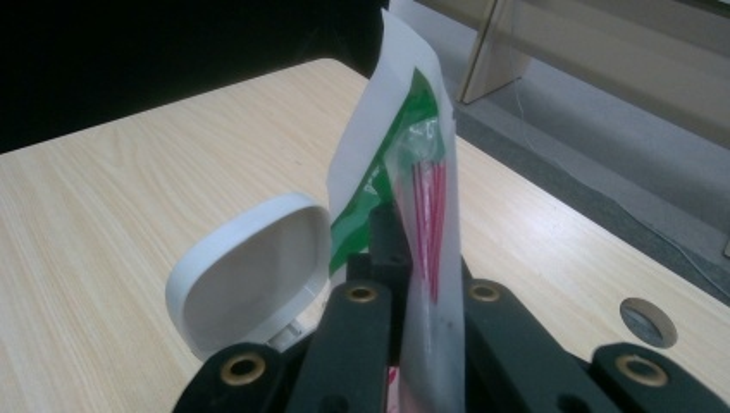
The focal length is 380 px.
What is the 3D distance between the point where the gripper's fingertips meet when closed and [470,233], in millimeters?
293

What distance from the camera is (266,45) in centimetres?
105.7

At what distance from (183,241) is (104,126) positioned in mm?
205

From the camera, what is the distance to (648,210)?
4.822 feet

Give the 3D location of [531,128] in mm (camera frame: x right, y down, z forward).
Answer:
(793, -373, 1774)

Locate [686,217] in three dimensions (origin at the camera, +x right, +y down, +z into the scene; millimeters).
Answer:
(1274, 44, 1471)

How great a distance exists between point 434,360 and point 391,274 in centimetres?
1.9

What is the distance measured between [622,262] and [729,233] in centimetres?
155.0

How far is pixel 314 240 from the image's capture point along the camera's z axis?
0.175 m

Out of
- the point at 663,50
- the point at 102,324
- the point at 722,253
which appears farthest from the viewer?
the point at 722,253

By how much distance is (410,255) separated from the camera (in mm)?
80

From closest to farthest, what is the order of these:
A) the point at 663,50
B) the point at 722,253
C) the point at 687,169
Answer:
the point at 663,50 < the point at 722,253 < the point at 687,169

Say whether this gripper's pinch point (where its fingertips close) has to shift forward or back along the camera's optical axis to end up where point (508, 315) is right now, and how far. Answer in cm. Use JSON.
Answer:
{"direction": "back", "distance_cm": 4.6}

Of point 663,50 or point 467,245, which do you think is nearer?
point 467,245

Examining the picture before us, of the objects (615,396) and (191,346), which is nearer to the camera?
(615,396)

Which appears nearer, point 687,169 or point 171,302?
point 171,302

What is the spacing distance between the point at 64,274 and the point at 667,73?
1.671 m

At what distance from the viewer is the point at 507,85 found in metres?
2.026

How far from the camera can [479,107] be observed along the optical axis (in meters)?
1.836

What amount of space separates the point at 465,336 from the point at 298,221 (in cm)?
9.8

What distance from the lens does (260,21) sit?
3.295ft

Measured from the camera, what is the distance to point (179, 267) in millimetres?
124

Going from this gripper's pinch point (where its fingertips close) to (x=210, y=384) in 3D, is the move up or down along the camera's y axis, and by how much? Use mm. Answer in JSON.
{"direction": "down", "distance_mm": 20}

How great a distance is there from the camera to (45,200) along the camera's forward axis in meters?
0.348

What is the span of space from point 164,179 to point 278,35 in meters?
0.830

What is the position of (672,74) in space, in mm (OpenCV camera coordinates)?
(1038, -444, 1252)

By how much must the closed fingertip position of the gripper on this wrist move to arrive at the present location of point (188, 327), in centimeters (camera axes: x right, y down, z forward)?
(-7.2, 3.7, 2.1)
